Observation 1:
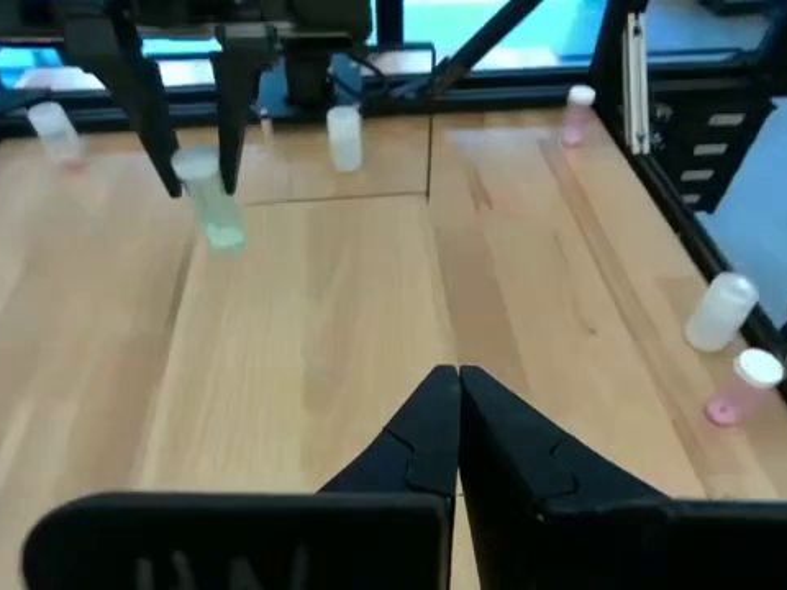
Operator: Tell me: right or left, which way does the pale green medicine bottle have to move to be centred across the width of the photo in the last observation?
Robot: right
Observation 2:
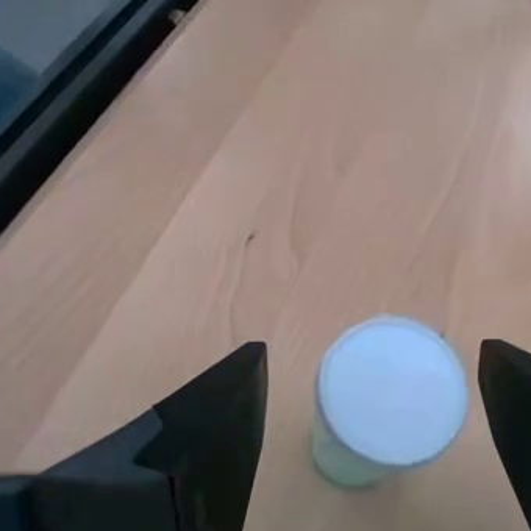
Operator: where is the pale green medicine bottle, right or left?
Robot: right
